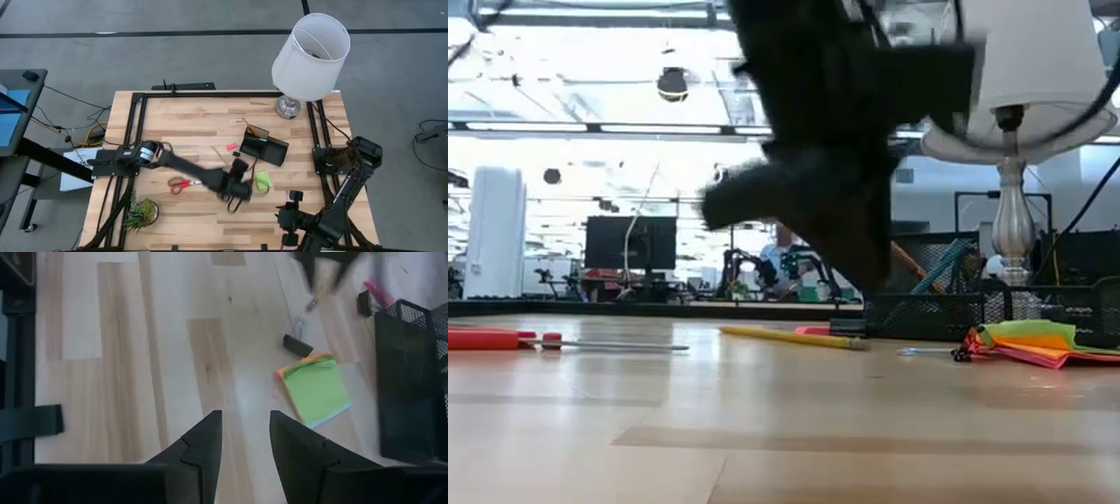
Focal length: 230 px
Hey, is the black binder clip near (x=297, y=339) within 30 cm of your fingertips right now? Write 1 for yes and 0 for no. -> 1
